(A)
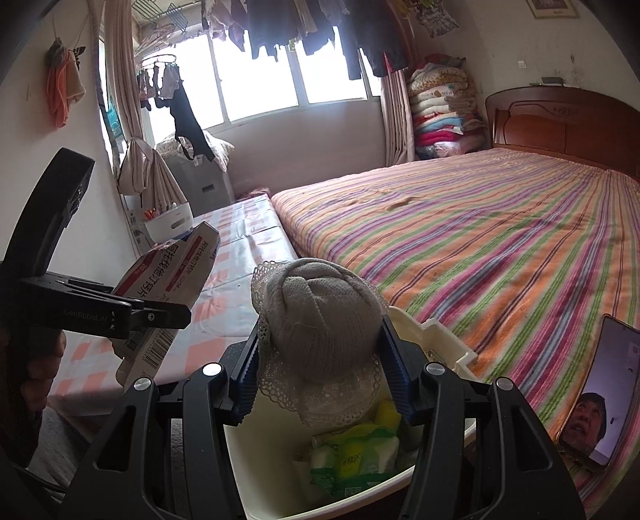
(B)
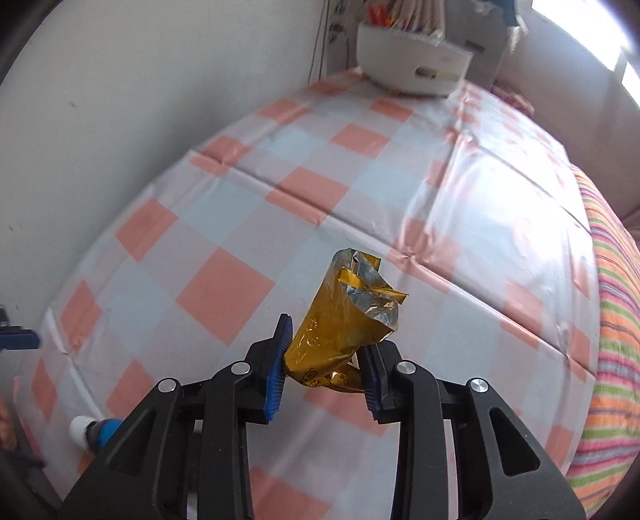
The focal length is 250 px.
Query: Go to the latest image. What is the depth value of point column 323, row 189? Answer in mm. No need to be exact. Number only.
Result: 211
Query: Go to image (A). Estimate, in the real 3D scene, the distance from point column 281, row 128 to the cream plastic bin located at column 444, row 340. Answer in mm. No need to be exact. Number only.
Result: 2367
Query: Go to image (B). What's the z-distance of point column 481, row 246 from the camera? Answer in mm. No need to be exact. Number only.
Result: 192
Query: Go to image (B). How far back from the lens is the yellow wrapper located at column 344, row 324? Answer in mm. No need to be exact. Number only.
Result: 97
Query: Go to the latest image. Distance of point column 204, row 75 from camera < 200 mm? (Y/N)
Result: N.
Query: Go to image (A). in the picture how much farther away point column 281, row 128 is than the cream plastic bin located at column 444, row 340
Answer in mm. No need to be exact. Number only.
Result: 1883
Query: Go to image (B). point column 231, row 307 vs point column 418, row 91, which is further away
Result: point column 418, row 91
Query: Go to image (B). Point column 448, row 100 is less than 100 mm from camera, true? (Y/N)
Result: N.
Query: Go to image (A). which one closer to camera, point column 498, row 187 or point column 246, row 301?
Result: point column 246, row 301
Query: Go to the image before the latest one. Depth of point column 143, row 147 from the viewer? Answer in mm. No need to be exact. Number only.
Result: 966
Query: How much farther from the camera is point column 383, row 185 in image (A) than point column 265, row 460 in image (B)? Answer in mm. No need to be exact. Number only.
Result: 680
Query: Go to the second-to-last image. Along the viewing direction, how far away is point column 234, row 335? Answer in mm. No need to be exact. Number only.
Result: 284
